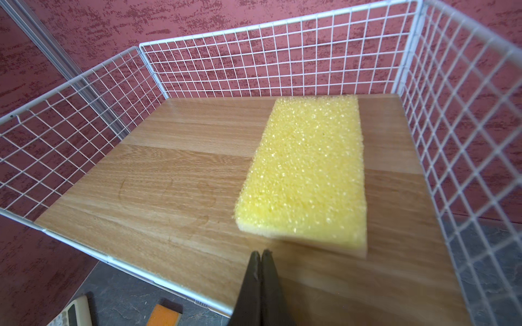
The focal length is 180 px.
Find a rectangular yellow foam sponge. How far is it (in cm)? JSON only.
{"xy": [301, 200], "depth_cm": 9.9}
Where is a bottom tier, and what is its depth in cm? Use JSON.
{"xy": [149, 207], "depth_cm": 14.3}
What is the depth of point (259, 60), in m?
0.35
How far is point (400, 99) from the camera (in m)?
0.17
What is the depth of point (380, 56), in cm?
29.2
